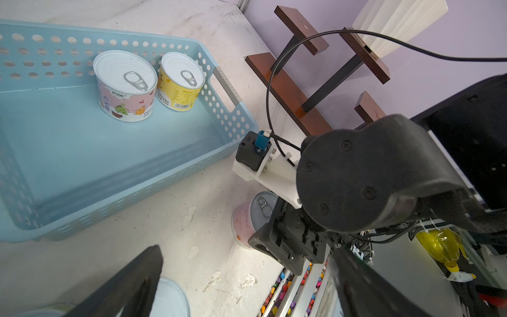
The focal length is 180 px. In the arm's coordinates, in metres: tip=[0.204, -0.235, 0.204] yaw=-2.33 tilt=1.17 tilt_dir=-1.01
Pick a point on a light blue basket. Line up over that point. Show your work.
Light blue basket: at (95, 142)
Going straight down, the gripper lands at: (173, 279)
Error right in the picture ≈ -0.143 m
Error up in the picture ≈ 0.146 m
Picture right, in the arm's axes = (cos(yaw), sin(yaw)) = (cos(-2.33), sin(-2.33)) = (-0.688, -0.725)
Picture up, in the arm's axes = (-sin(yaw), cos(yaw)) = (0.725, -0.688)
Move = error right · picture right + error up · picture up = -0.143 · (-0.688, -0.725) + 0.146 · (0.725, -0.688) = (0.204, 0.003) m
New position = tip + move = (0.204, -0.235) + (0.204, 0.003) = (0.408, -0.232) m
Distance to move = √(0.204² + 0.003²) = 0.204 m
Lined up before moving (within 0.02 m)? 0.204 ≥ 0.02, so no
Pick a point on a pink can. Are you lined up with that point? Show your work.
Pink can: at (247, 216)
Going straight down, the gripper lands at: (173, 279)
Error right in the picture ≈ 0.074 m
Error up in the picture ≈ 0.072 m
Picture right, in the arm's axes = (cos(yaw), sin(yaw)) = (cos(-2.33), sin(-2.33)) = (-0.688, -0.725)
Picture up, in the arm's axes = (-sin(yaw), cos(yaw)) = (0.725, -0.688)
Move = error right · picture right + error up · picture up = 0.074 · (-0.688, -0.725) + 0.072 · (0.725, -0.688) = (0.001, -0.103) m
New position = tip + move = (0.204, -0.235) + (0.001, -0.103) = (0.205, -0.338) m
Distance to move = √(0.001² + (-0.103)²) = 0.103 m
Lined up (within 0.02 m)? 0.103 ≥ 0.02, so no
